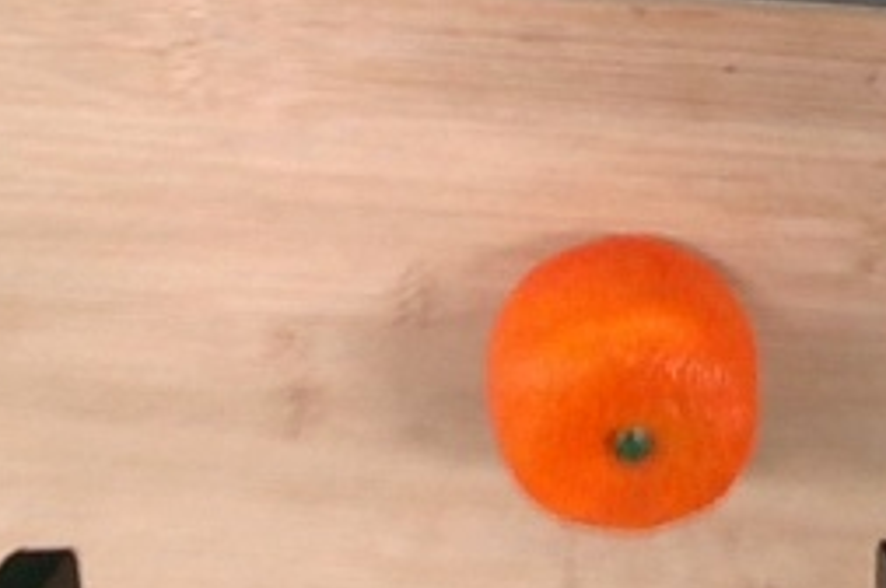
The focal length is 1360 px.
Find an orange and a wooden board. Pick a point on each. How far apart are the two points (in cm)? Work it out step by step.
Orange: at (618, 341), depth ≈ 31.0 cm
Wooden board: at (197, 218), depth ≈ 35.5 cm
Offset across the image ≈ 11.1 cm
Depth offset = 35.5 − 31.0 = 4.5 cm
Distance = √(offset across the image² + depth offset²) = √(11.1² + 4.5²) = 12.0 cm
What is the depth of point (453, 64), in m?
0.340
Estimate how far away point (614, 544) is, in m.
0.384
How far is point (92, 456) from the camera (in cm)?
37.9
